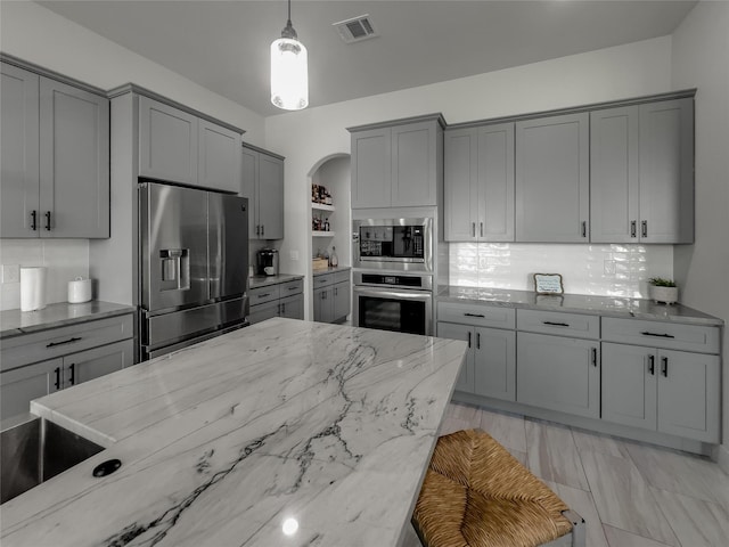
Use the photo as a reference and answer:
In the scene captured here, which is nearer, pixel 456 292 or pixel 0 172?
pixel 0 172

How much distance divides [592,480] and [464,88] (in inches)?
132

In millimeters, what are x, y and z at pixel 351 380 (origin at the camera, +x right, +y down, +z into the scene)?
(-43, 353, 1161)

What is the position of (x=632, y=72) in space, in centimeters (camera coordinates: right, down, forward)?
(221, -165, 288)

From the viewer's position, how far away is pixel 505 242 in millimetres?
3111

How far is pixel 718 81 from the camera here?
7.09 feet

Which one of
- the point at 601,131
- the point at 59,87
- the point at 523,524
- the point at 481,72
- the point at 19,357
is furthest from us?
the point at 481,72

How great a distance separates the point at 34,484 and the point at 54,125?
2.30 m

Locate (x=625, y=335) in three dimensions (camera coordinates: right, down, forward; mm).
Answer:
(1783, 423, 2387)

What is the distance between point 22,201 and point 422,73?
129 inches

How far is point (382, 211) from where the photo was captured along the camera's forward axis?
325cm

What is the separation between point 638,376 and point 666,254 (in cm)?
110

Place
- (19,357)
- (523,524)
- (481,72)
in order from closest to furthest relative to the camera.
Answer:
(523,524)
(19,357)
(481,72)

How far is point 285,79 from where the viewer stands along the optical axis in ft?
4.17

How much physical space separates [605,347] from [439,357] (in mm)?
1755

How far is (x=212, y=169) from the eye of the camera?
3.07 m

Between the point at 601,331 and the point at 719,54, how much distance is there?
185 centimetres

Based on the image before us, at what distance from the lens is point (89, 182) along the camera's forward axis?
2.45 m

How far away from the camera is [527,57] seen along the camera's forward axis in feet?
10.1

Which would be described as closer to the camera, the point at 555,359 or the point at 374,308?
the point at 555,359

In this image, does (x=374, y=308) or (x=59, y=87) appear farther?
(x=374, y=308)

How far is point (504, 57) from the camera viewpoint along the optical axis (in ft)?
10.1

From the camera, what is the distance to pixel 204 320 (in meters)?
2.84
